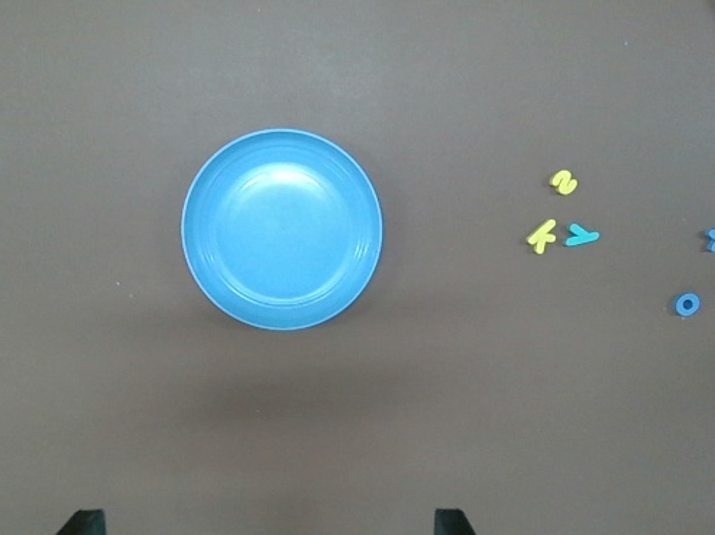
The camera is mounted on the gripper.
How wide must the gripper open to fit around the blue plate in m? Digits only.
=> 0.199
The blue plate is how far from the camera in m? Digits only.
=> 0.566
